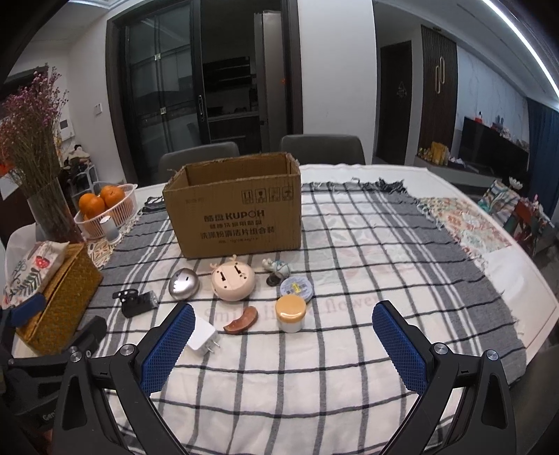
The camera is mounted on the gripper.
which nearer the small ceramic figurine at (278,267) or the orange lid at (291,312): the orange lid
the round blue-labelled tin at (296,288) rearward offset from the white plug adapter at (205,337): 0.07 meters
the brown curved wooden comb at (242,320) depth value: 0.29 meters
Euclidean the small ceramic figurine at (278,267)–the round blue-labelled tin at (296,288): 0.05 meters
